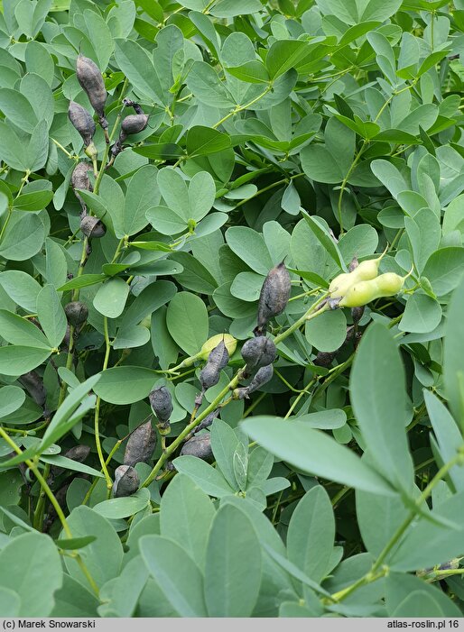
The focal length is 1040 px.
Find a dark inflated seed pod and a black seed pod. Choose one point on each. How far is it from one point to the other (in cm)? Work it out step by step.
Dark inflated seed pod: pixel (93, 87), depth ~ 59.5 cm
Black seed pod: pixel (273, 295), depth ~ 53.2 cm
Offset across the image ~ 15.7 cm
Depth offset = 59.5 - 53.2 = 6.3 cm
Total distance = sqrt(offset across the image**2 + depth offset**2) = sqrt(15.7**2 + 6.3**2) = 16.9 cm
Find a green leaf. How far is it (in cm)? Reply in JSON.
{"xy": [382, 404], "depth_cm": 39.8}
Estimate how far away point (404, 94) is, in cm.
70.6
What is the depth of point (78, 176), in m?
0.61
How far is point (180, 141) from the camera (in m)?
0.65
